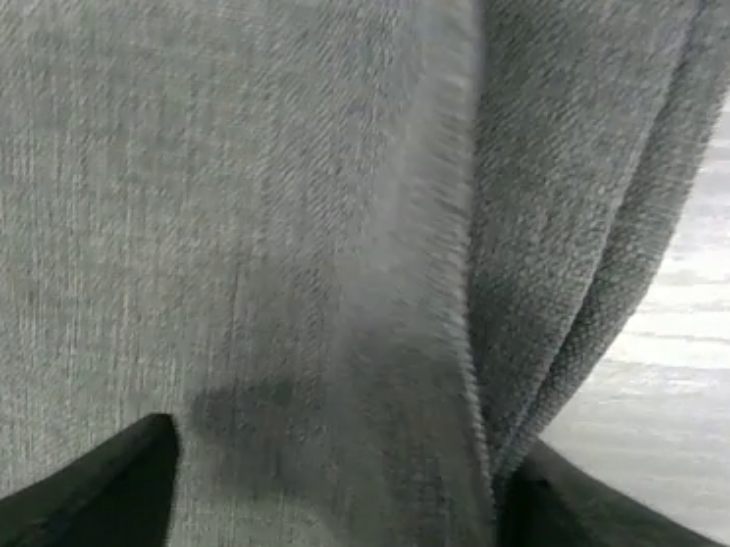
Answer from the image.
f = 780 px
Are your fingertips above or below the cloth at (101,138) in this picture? below
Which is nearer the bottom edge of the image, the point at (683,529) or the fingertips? the point at (683,529)
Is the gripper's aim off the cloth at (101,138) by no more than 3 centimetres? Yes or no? no
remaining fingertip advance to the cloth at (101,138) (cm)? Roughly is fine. around 4 centimetres
